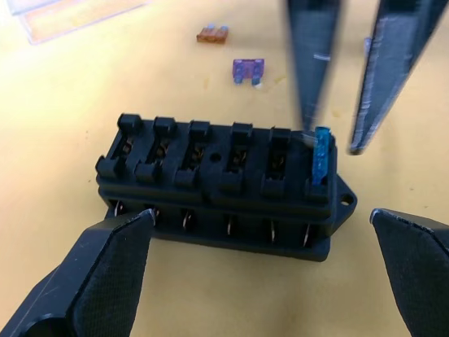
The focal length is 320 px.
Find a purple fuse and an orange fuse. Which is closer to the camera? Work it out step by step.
Purple fuse: at (248, 70), depth ≈ 18.7 cm
Orange fuse: at (211, 34), depth ≈ 21.4 cm
Comparison: 18.7 < 21.4
Answer: purple fuse
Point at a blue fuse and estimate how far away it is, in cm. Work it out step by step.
Location: (320, 157)
Endpoints: (318, 185), (323, 127)
Apparent size = √((323 - 318)² + (185 - 127)²) = 58 px
Physical size ≈ 2.0 cm
Depth = focal length · physical size / apparent size = 320 · 2.0 / 58 = 11.0 cm
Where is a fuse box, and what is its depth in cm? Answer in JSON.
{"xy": [217, 191], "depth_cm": 11.8}
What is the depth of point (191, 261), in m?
0.134
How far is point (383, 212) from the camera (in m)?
0.097
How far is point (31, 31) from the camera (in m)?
0.247
